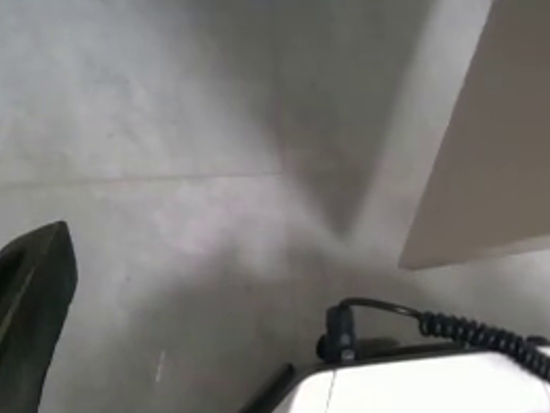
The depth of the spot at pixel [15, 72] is 77.1 centimeters.
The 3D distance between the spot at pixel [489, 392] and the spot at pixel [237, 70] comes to 46.5 centimeters.
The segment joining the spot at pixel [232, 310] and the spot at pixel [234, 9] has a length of 35.0 centimeters.
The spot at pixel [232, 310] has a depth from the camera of 77.8 centimeters.
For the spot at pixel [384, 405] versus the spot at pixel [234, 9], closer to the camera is the spot at pixel [384, 405].
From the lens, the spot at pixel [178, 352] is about 76.1 centimeters away.
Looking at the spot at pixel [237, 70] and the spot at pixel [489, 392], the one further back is the spot at pixel [237, 70].
